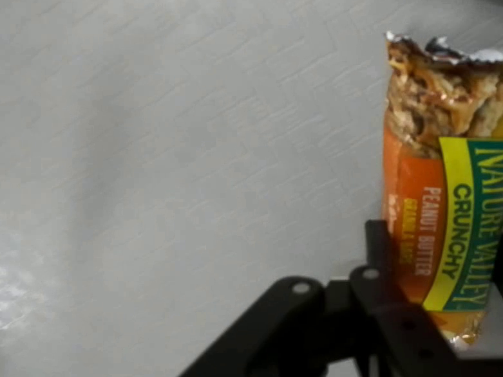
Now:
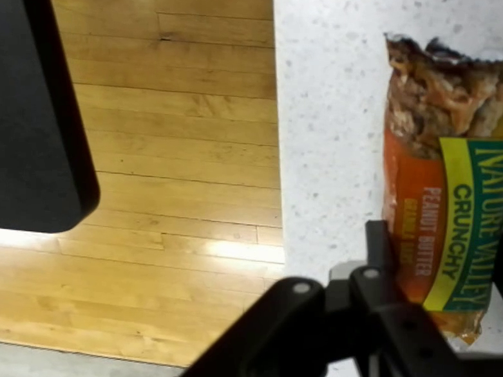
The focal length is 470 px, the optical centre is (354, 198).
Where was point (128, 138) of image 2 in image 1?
out of view
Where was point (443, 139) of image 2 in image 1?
moved
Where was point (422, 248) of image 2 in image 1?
moved
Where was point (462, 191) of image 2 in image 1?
moved
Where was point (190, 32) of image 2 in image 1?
out of view
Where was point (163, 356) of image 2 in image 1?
out of view
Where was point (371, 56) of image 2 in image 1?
out of view
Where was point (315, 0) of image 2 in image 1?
out of view
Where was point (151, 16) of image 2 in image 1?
out of view
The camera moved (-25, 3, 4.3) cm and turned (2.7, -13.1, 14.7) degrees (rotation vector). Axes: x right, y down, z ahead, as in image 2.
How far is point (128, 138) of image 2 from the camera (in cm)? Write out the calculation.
In image 1: out of view, so can't triangulate
Depth ≈ 119.4 cm
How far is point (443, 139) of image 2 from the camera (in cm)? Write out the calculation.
In image 1: it moved, so can't triangulate
Depth ≈ 13.2 cm
